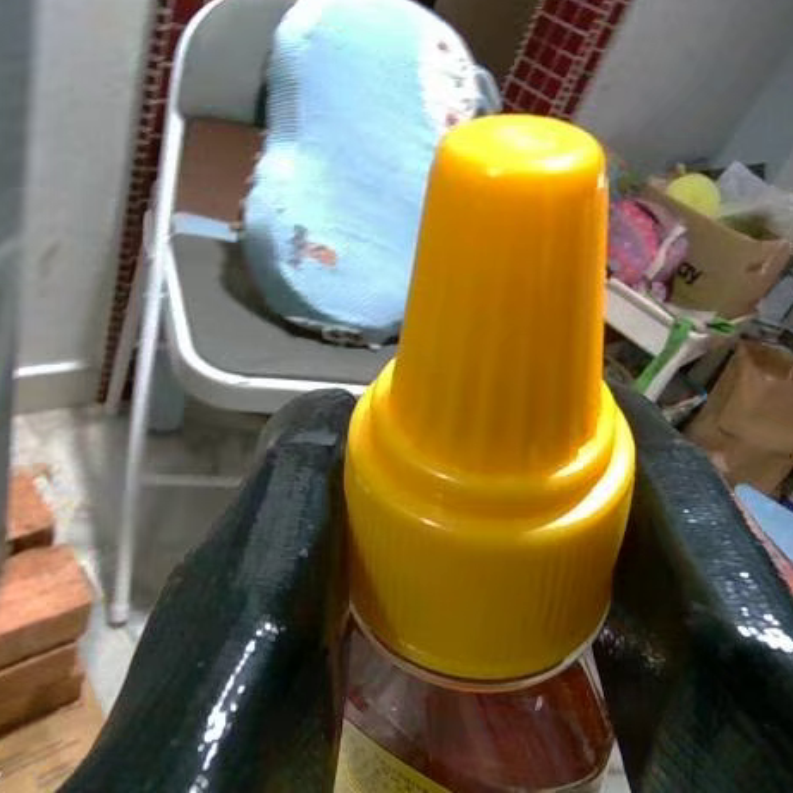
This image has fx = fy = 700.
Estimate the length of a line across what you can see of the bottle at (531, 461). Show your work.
True span ≈ 2.9 cm
Edge pixels: (346, 446), (634, 470)
Span in the image = √((634 − 346)² + (470 − 446)²) = 289 px
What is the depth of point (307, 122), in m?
0.88
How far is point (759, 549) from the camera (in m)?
0.06
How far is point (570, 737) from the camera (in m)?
0.08
